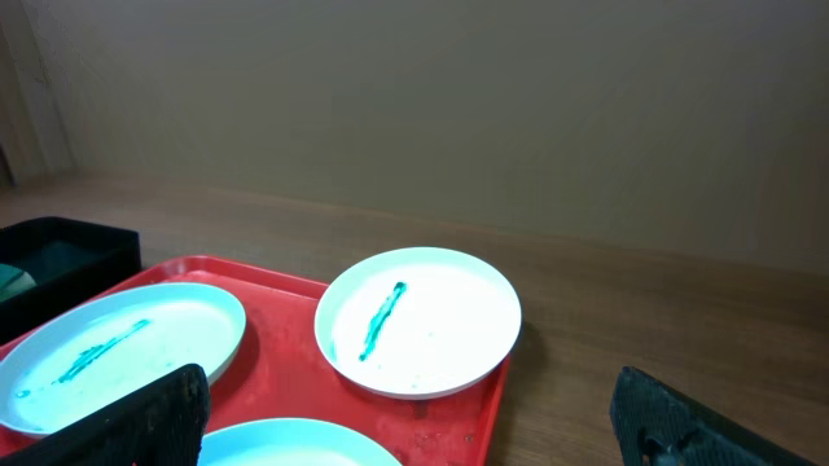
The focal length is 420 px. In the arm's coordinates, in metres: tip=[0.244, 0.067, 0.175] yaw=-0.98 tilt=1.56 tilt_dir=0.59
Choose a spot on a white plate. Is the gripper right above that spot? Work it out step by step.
White plate: pixel (417, 319)
Going straight down, the gripper lands: below the picture
Offset right in the picture ≈ 0.008 m
Offset up in the picture ≈ 0.252 m
Picture right, in the arm's axes = (cos(yaw), sin(yaw)) = (cos(-0.98), sin(-0.98)) = (0.557, -0.830)
Picture up, in the arm's axes = (-sin(yaw), cos(yaw)) = (0.830, 0.557)
Move = offset right × picture right + offset up × picture up = 0.008 × (0.557, -0.830) + 0.252 × (0.830, 0.557) = (0.214, 0.134) m
Target = tip + move = (0.244, 0.067) + (0.214, 0.134) = (0.458, 0.201) m
Distance to move = √(0.214² + 0.134²) = 0.252 m
Lined up (within 0.02 m)? 0.252 ≥ 0.02, so no
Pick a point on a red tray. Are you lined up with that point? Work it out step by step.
Red tray: pixel (279, 356)
Going straight down, the gripper lands: below the picture
Offset right in the picture ≈ -0.113 m
Offset up in the picture ≈ 0.216 m
Picture right, in the arm's axes = (cos(yaw), sin(yaw)) = (cos(-0.98), sin(-0.98)) = (0.557, -0.830)
Picture up, in the arm's axes = (-sin(yaw), cos(yaw)) = (0.830, 0.557)
Move = offset right × picture right + offset up × picture up = -0.113 × (0.557, -0.830) + 0.216 × (0.830, 0.557) = (0.116, 0.214) m
Target = tip + move = (0.244, 0.067) + (0.116, 0.214) = (0.360, 0.281) m
Distance to move = √(0.116² + 0.214²) = 0.243 m
Lined up (within 0.02 m)? 0.243 ≥ 0.02, so no
